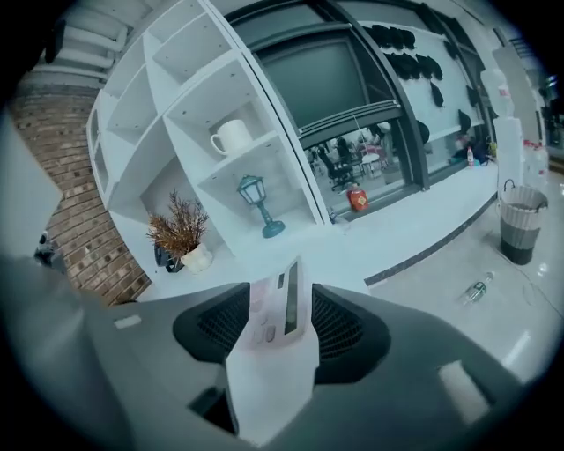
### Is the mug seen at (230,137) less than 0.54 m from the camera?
Yes

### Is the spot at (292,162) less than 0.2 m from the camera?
No

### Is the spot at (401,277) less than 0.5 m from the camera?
No

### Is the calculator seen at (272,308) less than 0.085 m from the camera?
No

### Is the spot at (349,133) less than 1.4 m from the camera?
Yes

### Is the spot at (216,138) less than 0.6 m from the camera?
Yes

